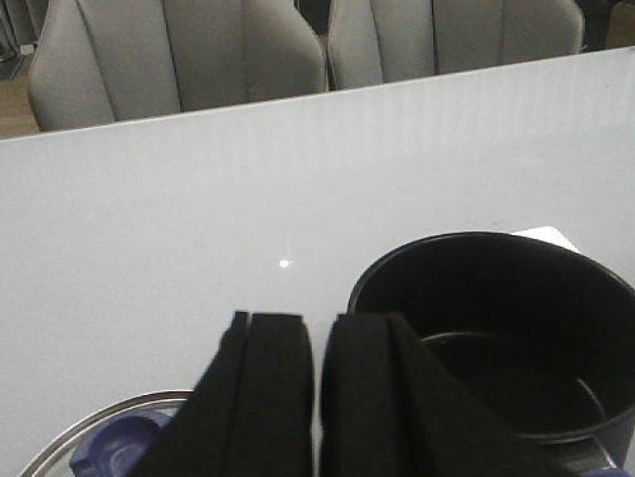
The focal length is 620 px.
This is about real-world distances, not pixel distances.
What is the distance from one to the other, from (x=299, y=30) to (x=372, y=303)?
77.4 centimetres

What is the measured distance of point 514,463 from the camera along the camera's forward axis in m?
0.070

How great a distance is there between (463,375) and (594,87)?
599 mm

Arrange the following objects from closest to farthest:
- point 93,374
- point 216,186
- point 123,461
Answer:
1. point 123,461
2. point 93,374
3. point 216,186

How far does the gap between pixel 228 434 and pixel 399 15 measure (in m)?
1.187

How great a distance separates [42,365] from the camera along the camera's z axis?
47.6 cm

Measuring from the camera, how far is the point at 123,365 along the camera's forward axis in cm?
47.1

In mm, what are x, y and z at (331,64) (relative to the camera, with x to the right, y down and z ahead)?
(25, -303, 1080)

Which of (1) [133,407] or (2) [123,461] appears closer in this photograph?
(2) [123,461]

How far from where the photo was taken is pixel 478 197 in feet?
2.100

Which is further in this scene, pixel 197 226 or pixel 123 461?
pixel 197 226

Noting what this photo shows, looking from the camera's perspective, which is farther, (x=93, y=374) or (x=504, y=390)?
(x=93, y=374)

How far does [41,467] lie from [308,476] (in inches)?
14.78

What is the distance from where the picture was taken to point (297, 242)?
0.591 m

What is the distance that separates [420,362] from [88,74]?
105.6cm

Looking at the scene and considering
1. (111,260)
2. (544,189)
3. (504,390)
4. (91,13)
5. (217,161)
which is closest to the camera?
(504,390)

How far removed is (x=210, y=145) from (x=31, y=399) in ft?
1.346

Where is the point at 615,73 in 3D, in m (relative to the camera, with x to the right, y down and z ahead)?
(0.431, -0.239, 0.904)

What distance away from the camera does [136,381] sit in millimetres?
455

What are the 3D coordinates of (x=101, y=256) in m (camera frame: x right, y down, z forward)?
(-0.202, 0.017, 0.591)

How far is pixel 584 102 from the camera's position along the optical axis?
82.2 cm

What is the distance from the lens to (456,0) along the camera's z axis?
118.5cm

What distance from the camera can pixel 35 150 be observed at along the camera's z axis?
793mm
